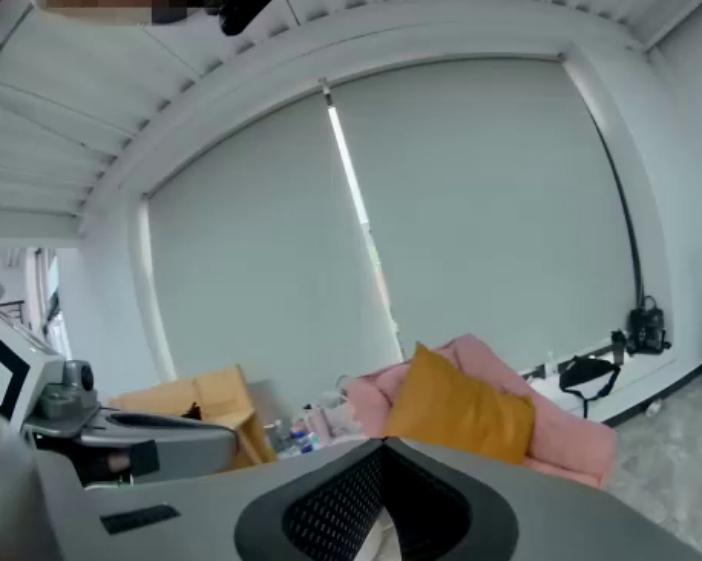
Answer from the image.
The camera depth at point (495,290) is 111.7 centimeters.
Point (597,223) has a depth from the camera of 100.0 centimeters.
The seat seen at (570,443) appears at a camera distance of 38.8 centimeters.
